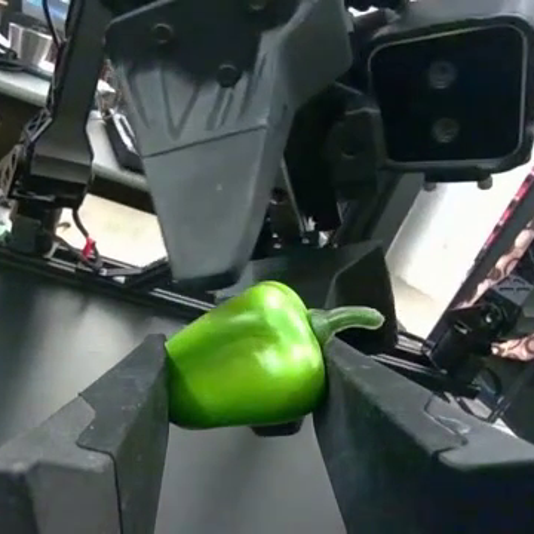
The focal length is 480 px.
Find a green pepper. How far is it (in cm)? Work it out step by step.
Position in the image: (244, 356)
Endpoints: (272, 282), (279, 421)
Size in pixels = √((279 - 272)² + (421 - 282)²) = 139 px
True size ≈ 2.6 cm
Distance = focal length × true size / size in pixels = 480 × 2.6 / 139 = 9.0 cm
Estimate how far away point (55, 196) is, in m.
0.544
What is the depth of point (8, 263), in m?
0.556
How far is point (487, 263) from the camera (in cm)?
266.6
